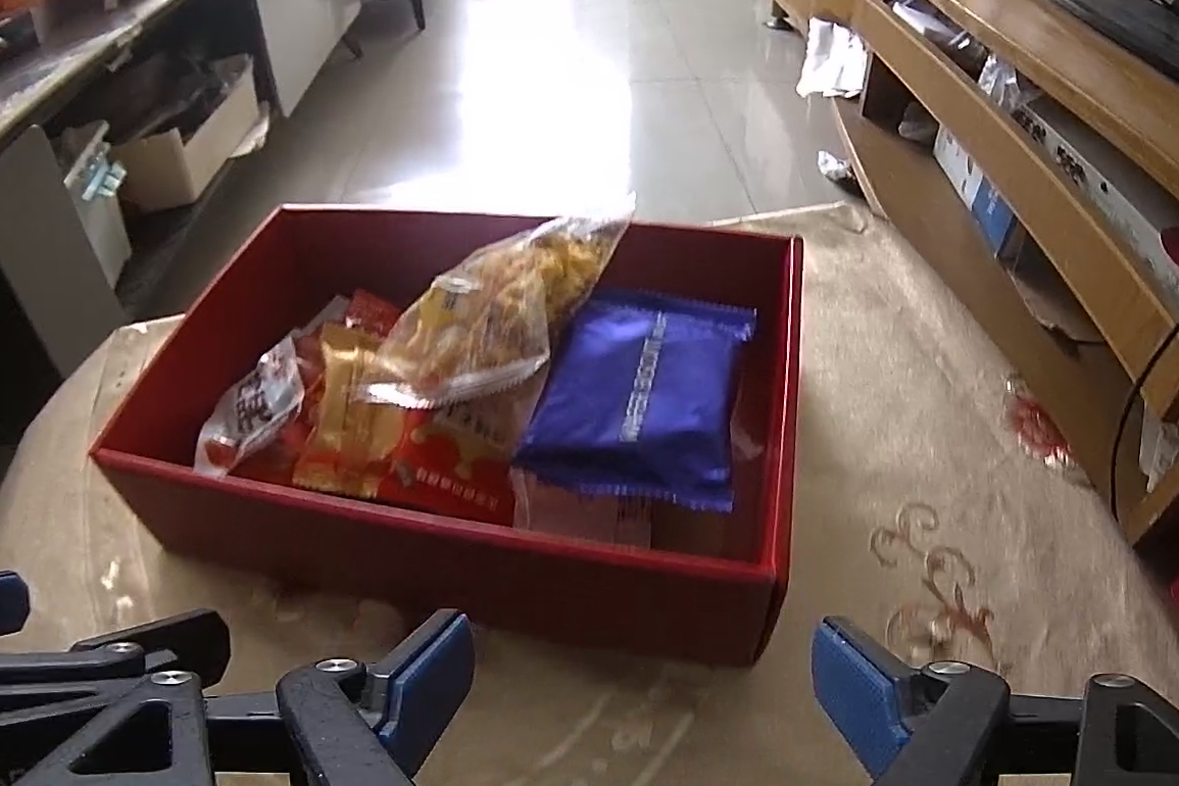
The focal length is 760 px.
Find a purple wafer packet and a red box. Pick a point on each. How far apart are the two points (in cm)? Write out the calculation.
Purple wafer packet: at (635, 406), depth: about 26.4 cm
Red box: at (708, 600), depth: about 23.5 cm
Offset across the image: about 6.6 cm
Depth offset = 26.4 - 23.5 = 2.9 cm
Total distance = sqrt(offset across the image^2 + depth offset^2) = sqrt(6.6^2 + 2.9^2) = 7.2 cm
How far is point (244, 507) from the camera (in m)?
0.245
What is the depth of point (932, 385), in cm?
36.3
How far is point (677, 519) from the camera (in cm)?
31.0
